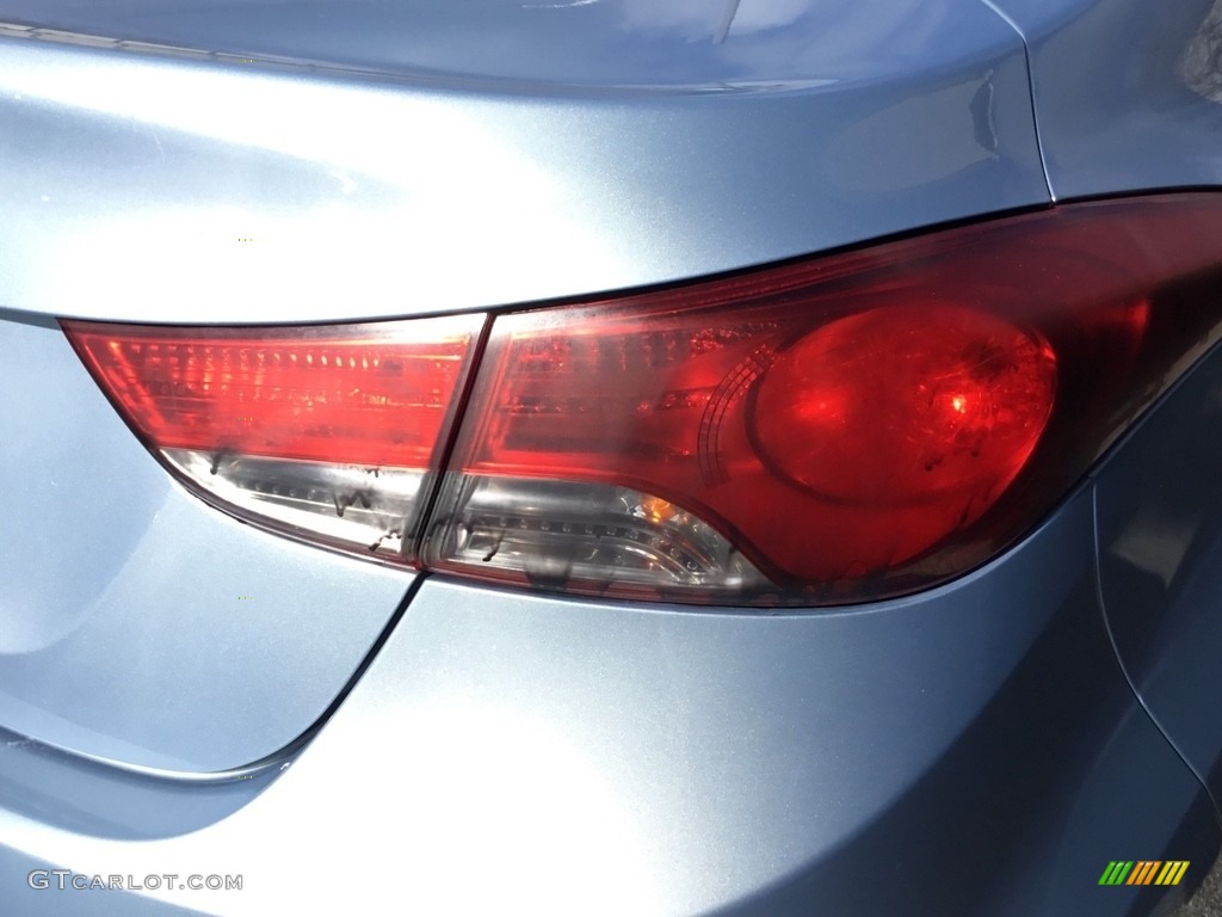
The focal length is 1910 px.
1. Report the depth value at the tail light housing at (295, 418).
102.0 cm
